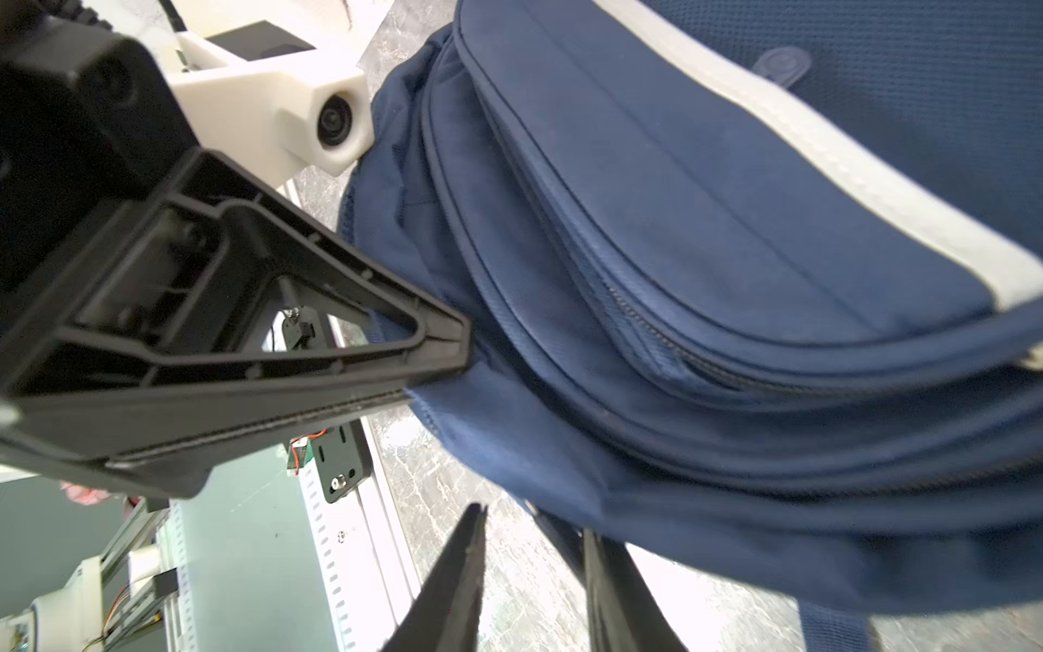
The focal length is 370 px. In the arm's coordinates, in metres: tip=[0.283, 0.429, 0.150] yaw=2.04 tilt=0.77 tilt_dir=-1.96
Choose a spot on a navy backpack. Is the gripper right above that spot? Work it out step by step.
Navy backpack: pixel (718, 202)
Where the gripper would land: (537, 521)
Gap right in the image ≈ 0.046 m
Gap up in the image ≈ 0.077 m
Image right, in the arm's axes = (cos(yaw), sin(yaw)) = (cos(2.04), sin(2.04)) = (-0.452, 0.892)
Image up, in the arm's axes = (-sin(yaw), cos(yaw)) = (-0.892, -0.452)
Move = gap right × image right + gap up × image up = 0.046 × (-0.452, 0.892) + 0.077 × (-0.892, -0.452) = (-0.089, 0.006) m
Target = tip + move = (0.283, 0.429) + (-0.089, 0.006) = (0.194, 0.435) m
Distance to move = √((-0.089)² + 0.006²) = 0.089 m
Lined up (within 0.02 m)? 0.089 ≥ 0.02, so no
